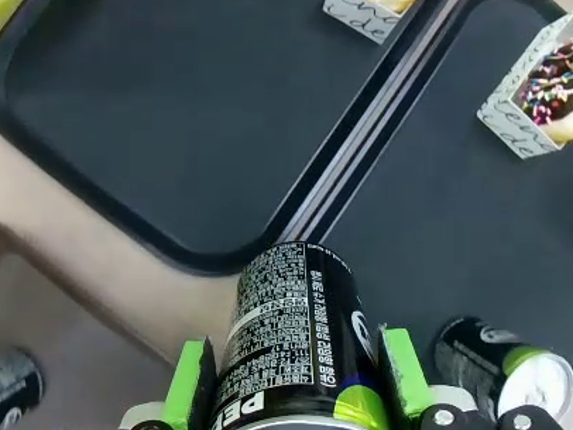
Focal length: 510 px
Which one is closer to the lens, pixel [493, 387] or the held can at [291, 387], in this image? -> The held can at [291, 387]
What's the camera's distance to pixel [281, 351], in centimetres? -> 12.0 cm
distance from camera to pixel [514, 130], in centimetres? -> 34.1 cm
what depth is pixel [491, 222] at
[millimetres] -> 366 mm
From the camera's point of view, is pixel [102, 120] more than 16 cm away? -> Yes
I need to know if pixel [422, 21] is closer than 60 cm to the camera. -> Yes
